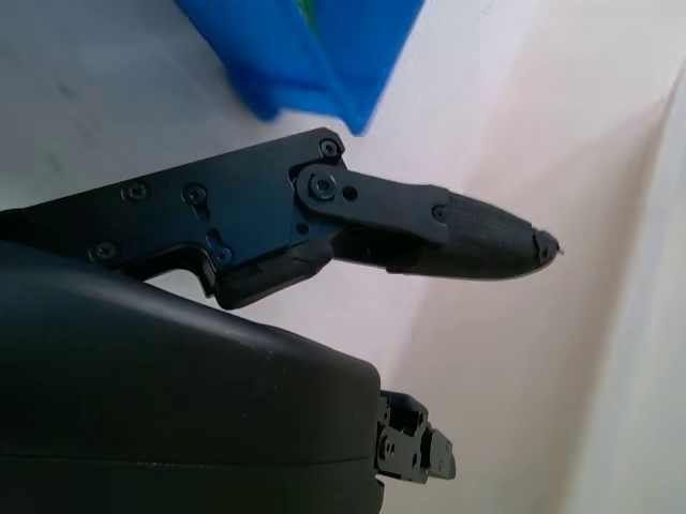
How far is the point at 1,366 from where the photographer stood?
46mm
